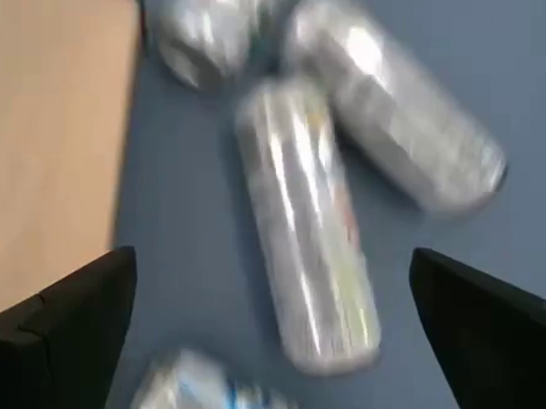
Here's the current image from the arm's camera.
Input: Which way, and how far, should the hand shift sideways to be centered on the silver can located at x=294, y=173?
Output: 1.7 centimeters to the right.
Input: The silver can located at x=294, y=173 — how far ahead of the fingertips along the approach axis?
A: 10.2 centimeters B: 17.1 centimeters
Output: A
